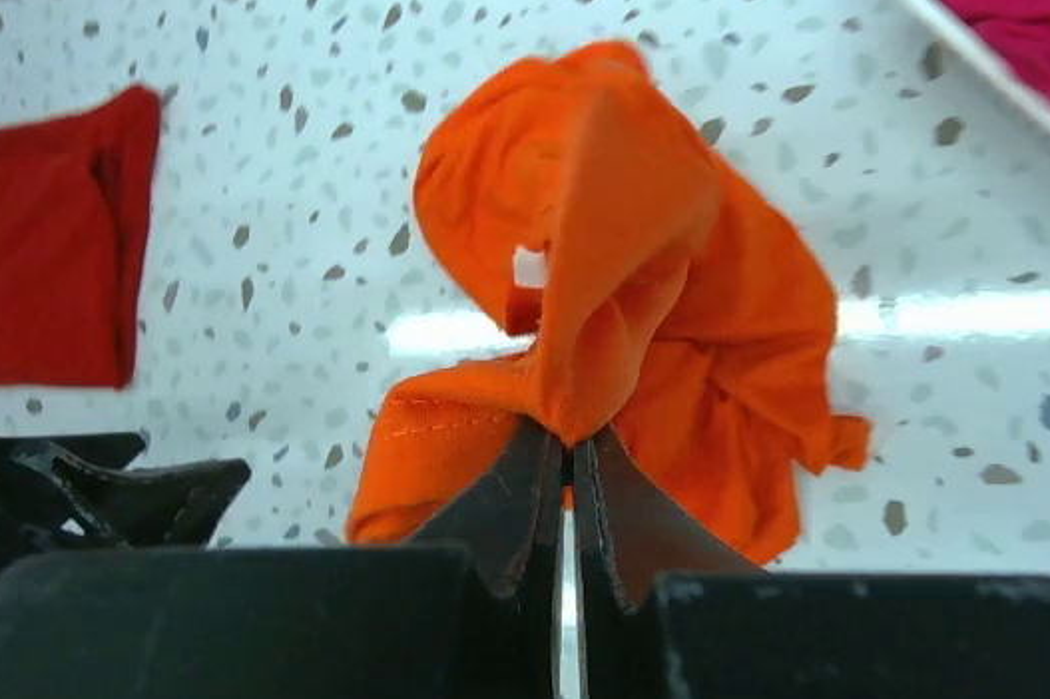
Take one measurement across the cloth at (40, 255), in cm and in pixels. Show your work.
Real size ~ 22.1 cm
Edges: (40, 124), (40, 383)
Size in the image = 383 - 124 = 259 px
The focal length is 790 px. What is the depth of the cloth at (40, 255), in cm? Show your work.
Distance from the camera = focal length * real size / size in the image = 790 * 22.1 / 259 = 67.4 cm
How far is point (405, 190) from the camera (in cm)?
56.5
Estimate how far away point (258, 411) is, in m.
0.59
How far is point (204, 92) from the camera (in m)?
0.63
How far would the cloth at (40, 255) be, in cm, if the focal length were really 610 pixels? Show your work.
Distance from the camera = focal length * real size / size in the image = 610 * 22.1 / 259 = 52.1 cm
